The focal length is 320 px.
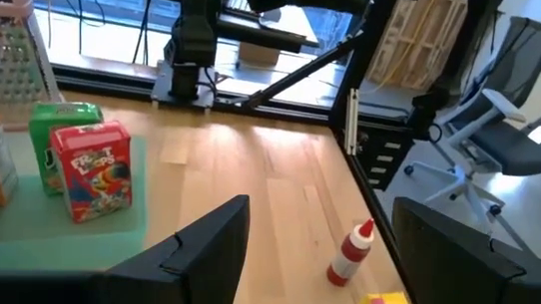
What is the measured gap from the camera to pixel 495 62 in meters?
1.707

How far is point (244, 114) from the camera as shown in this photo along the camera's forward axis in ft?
2.454

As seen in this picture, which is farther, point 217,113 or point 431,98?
point 431,98

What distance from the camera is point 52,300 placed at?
37 millimetres

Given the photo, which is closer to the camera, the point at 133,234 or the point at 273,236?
the point at 133,234

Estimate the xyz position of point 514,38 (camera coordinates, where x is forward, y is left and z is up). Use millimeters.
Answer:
(1656, -1321, 617)

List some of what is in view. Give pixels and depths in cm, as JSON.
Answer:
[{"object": "red carton", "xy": [93, 171], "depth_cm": 39.7}]

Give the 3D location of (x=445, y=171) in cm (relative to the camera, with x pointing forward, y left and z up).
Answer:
(218.5, -123.0, -14.0)

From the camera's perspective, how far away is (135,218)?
458 millimetres

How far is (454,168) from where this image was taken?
2302 millimetres

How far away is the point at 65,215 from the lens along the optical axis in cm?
43.6

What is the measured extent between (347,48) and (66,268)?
0.609 m

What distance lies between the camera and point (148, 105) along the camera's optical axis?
0.691 metres

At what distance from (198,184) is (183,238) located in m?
0.476

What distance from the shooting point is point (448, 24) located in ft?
11.354

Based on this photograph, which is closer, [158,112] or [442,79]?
[158,112]

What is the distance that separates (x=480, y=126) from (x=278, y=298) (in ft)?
5.699

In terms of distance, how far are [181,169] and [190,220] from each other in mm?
112
